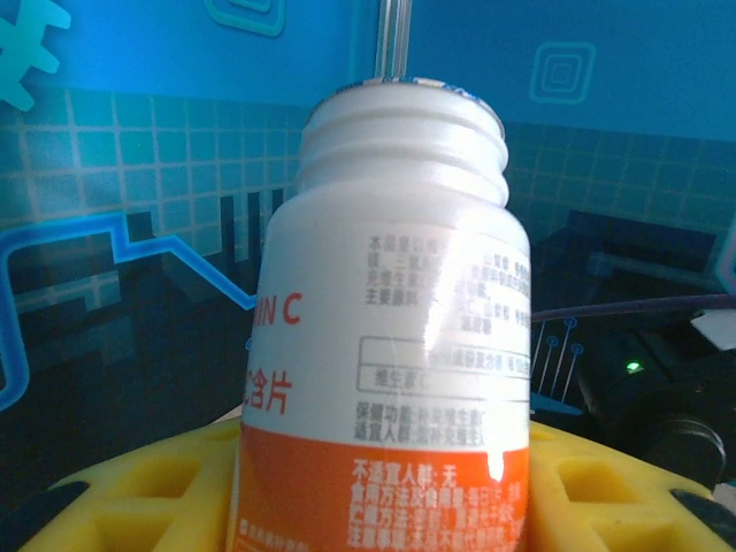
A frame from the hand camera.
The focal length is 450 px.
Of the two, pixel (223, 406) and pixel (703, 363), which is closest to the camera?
pixel (703, 363)

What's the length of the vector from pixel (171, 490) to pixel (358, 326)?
approximately 4.5 cm

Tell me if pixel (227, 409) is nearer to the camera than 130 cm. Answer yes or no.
yes

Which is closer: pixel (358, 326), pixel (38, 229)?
pixel (358, 326)

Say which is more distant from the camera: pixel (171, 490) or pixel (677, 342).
pixel (677, 342)

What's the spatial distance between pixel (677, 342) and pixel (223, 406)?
approximately 53.4 cm

